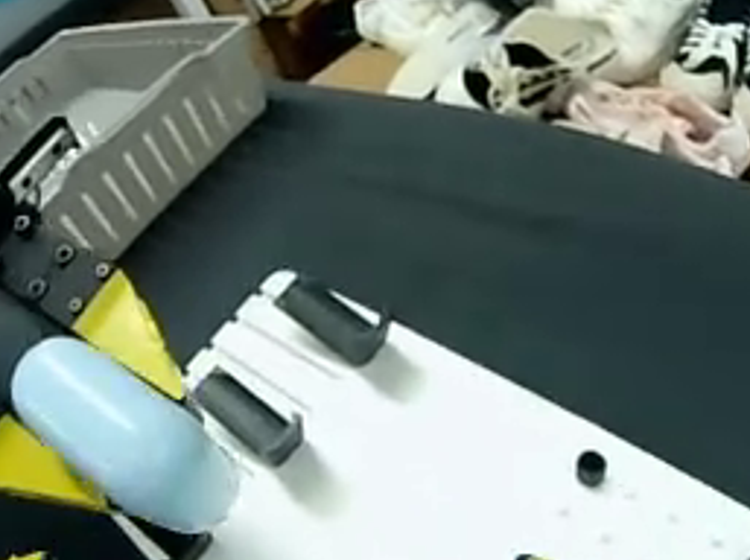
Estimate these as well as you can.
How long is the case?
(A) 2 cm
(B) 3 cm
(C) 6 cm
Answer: (C)
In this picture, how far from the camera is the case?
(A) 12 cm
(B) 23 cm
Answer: (A)
